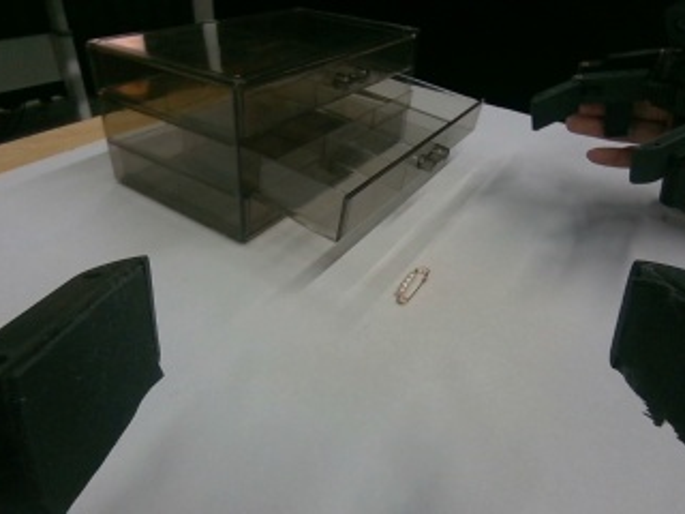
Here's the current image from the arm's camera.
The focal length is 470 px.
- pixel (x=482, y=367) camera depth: 24.4 centimeters
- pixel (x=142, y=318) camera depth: 8.2 centimeters
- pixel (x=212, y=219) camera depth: 31.6 centimeters
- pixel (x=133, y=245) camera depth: 30.2 centimeters
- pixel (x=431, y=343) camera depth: 25.5 centimeters
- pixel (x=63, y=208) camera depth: 32.9 centimeters
